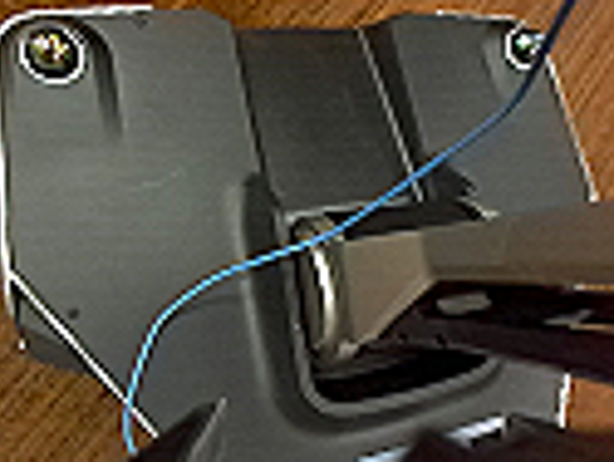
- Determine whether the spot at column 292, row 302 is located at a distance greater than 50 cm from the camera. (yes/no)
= no
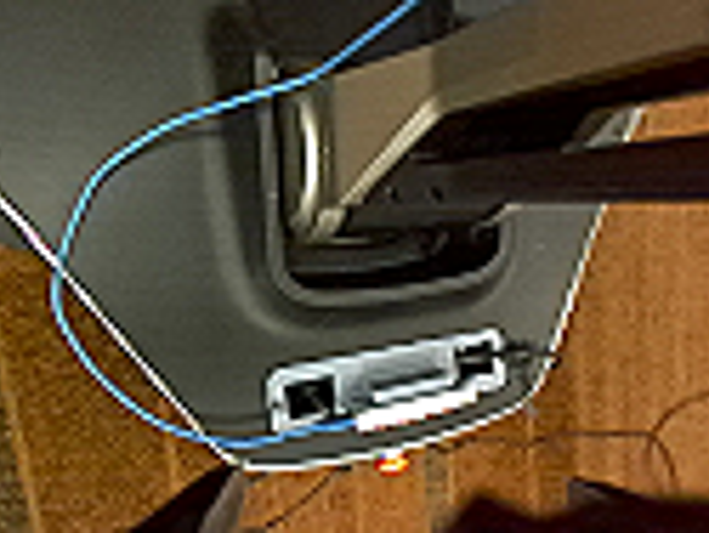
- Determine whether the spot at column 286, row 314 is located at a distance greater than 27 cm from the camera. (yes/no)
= yes
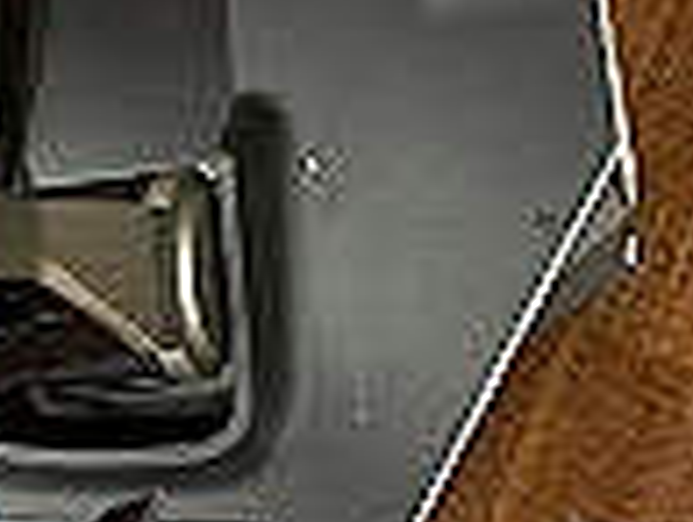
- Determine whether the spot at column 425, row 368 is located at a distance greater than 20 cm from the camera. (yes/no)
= yes
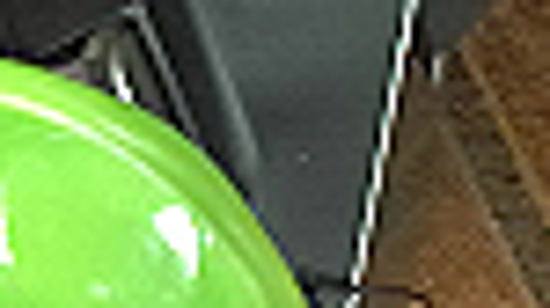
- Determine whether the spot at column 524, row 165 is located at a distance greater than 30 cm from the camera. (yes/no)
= yes
